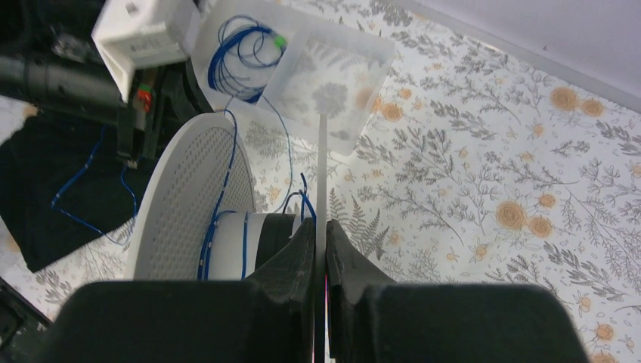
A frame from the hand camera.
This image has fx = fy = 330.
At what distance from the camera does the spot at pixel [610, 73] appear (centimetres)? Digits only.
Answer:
48.5
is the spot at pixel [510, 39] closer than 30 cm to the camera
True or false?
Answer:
False
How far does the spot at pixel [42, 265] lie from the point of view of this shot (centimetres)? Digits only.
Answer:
47.0
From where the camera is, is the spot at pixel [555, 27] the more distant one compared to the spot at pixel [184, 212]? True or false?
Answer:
True
